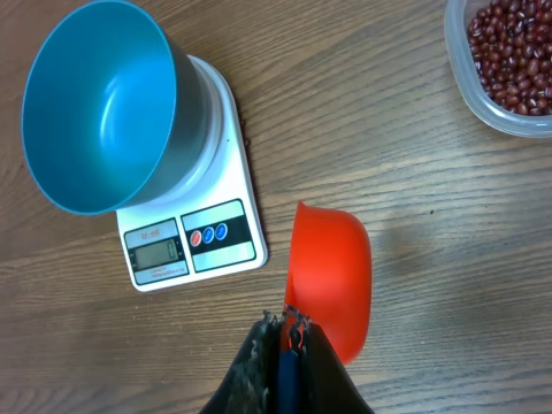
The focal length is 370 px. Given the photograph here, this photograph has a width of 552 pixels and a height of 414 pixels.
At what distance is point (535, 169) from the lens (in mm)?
250

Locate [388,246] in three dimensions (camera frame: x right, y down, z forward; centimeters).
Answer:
(8.9, 3.1, 29.2)

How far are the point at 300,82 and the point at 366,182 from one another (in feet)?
0.357

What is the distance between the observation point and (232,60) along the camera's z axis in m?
0.363

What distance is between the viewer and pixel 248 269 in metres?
0.345

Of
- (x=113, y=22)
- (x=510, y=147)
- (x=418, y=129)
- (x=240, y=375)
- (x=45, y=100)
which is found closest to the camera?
(x=240, y=375)

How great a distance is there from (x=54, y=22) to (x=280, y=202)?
1.289 feet

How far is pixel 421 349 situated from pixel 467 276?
0.215 feet

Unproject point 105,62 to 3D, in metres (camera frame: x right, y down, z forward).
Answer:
(-0.153, -0.130, 0.344)

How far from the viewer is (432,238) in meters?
0.278

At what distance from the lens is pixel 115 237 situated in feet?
1.374

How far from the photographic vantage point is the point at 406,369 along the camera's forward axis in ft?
0.923

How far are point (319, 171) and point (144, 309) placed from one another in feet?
0.767

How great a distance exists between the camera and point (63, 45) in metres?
0.322

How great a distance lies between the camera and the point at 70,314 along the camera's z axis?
44.3 centimetres

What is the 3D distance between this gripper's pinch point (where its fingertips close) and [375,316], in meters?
0.219

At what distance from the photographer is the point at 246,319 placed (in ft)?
1.128

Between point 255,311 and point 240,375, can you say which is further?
point 255,311

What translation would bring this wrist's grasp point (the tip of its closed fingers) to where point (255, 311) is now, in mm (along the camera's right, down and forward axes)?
(-23, 60, 245)

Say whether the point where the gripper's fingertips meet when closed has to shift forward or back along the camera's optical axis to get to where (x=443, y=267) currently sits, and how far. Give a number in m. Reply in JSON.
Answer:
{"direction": "forward", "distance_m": 0.179}

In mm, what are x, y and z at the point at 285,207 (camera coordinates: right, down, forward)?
(9, 1, 332)

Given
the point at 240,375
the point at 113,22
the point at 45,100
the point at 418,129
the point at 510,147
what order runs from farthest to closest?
the point at 45,100 > the point at 113,22 > the point at 418,129 > the point at 510,147 > the point at 240,375

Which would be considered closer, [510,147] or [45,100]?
[510,147]

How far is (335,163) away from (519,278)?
16.1 centimetres

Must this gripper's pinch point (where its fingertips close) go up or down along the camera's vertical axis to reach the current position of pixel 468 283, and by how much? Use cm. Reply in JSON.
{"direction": "down", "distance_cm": 2.2}

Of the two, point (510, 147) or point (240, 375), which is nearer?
point (240, 375)

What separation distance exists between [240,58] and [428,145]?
0.195 meters
